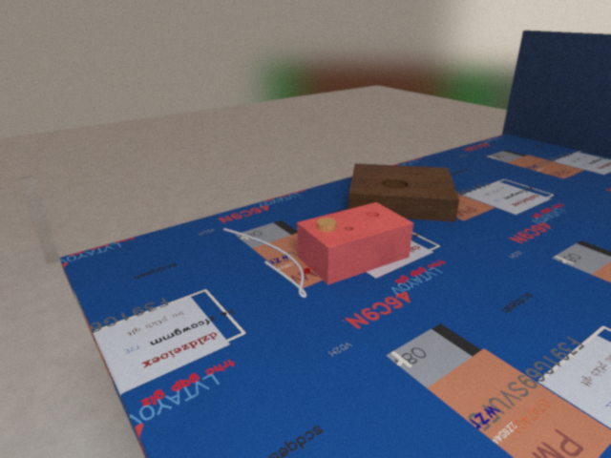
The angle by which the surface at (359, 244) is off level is 89°.
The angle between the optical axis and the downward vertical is 63°.
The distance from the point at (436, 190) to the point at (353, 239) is 29 cm.
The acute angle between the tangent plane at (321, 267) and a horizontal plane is 90°.
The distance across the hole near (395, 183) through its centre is 5 cm.
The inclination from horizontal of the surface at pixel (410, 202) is 90°.
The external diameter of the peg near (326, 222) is 3 cm.
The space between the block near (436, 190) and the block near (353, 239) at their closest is 7 cm.
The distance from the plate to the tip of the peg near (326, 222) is 1 cm.
